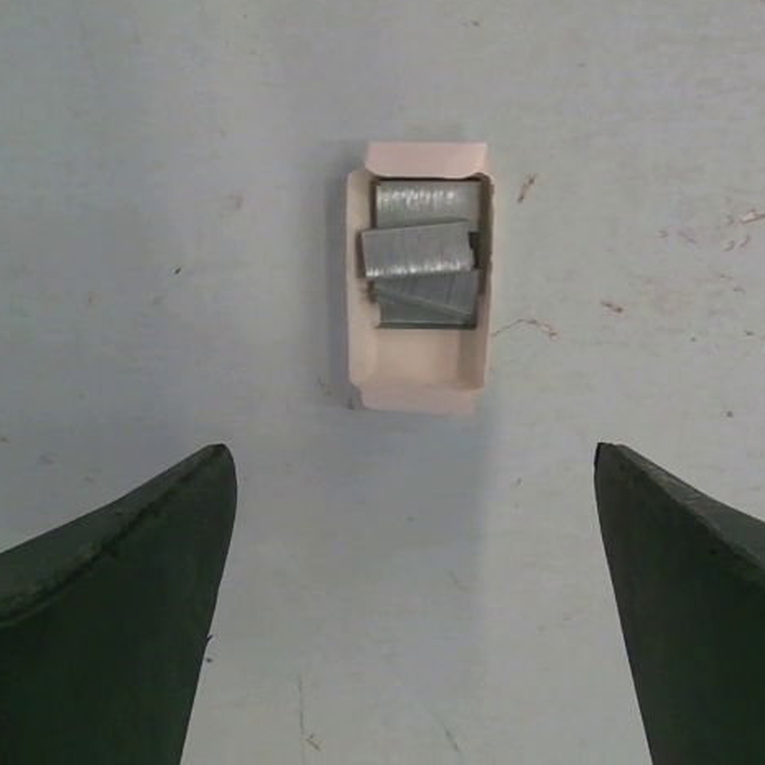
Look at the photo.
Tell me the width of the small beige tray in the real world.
3.7 cm
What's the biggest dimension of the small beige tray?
6.9 cm
